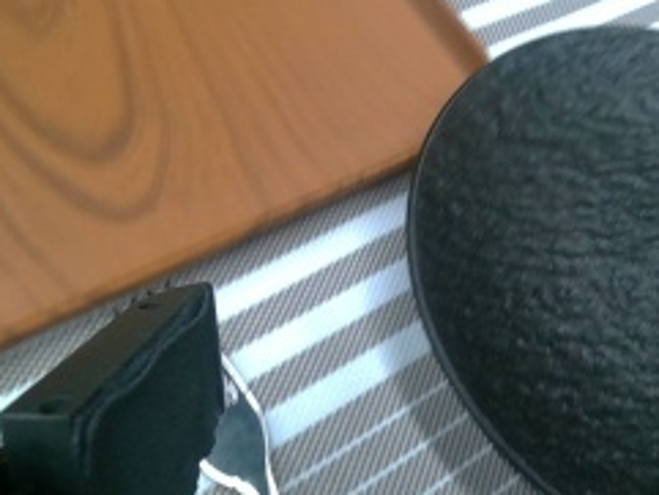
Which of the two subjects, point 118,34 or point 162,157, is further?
point 118,34

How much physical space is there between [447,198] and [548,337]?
5.9 cm

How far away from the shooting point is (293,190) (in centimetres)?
22.4

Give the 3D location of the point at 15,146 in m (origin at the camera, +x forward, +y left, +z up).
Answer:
(0.228, 0.109, 0.035)

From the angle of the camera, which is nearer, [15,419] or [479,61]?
[15,419]

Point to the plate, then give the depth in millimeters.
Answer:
(657, 244), 210 millimeters

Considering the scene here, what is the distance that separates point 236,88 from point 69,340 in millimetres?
111

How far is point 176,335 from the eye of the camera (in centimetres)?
8.3

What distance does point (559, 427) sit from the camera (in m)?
0.174

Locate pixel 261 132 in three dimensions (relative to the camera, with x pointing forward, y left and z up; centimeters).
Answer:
(23.5, 2.5, 4.4)

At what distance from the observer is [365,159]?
231 mm

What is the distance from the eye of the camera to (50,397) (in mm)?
68

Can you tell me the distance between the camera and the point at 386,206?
225mm

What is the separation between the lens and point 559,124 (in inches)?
8.92

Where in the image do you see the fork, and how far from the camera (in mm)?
[247, 471], 183 mm

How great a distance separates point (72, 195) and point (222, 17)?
9.7cm

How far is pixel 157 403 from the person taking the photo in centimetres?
7.8

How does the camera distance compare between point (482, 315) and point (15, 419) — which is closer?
point (15, 419)

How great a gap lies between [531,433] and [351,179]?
4.29 inches
